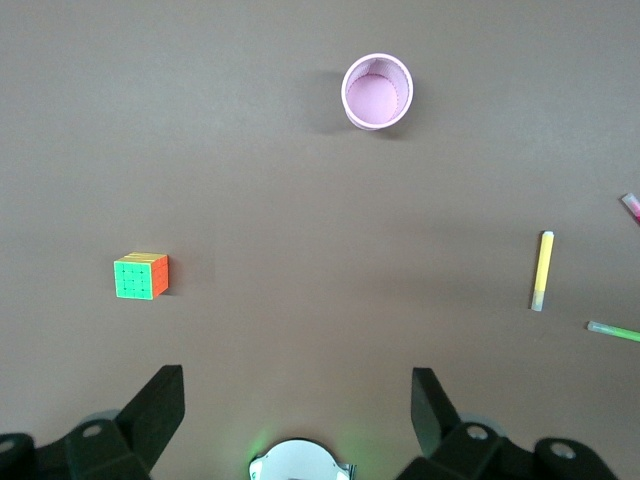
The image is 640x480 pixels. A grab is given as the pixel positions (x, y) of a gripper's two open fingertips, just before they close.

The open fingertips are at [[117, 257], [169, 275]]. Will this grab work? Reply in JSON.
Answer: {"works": true}

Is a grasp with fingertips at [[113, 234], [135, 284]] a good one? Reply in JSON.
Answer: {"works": false, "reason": "finger_hits_object"}

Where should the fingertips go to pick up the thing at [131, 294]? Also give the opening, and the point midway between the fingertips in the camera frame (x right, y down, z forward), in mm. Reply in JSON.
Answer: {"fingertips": [[133, 249], [156, 299]], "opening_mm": 89, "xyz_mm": [-289, 49, 627]}

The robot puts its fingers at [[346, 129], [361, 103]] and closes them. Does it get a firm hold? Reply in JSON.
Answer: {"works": true}

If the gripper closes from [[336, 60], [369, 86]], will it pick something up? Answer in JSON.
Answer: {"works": true}

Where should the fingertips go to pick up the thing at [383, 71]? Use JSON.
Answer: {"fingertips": [[339, 72], [359, 83]]}

